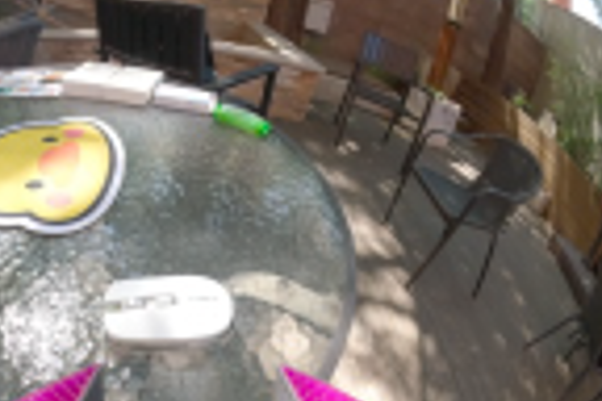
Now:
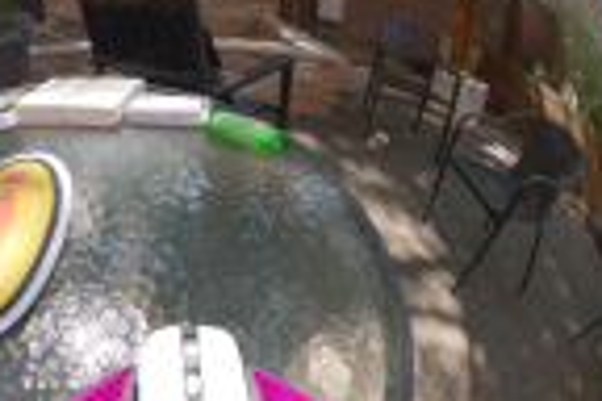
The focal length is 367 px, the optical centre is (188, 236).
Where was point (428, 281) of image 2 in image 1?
[383, 276]
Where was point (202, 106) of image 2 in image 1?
[210, 98]
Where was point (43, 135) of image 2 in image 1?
[86, 106]
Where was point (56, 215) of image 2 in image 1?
[114, 162]
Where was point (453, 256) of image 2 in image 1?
[409, 257]
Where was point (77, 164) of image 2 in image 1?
[120, 130]
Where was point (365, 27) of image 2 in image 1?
[348, 41]
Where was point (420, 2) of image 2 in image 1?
[406, 22]
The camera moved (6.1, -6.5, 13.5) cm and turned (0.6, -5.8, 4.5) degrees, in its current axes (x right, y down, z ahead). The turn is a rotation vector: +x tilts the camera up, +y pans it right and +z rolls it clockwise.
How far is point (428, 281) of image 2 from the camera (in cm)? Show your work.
Same point in image 1: (383, 276)
Lens distortion: too large to triangulate
Depth by eye ≈ 124.1 cm
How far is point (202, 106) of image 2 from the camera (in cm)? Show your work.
Same point in image 1: (210, 98)
Lens distortion: too large to triangulate
Depth by eye ≈ 45.9 cm
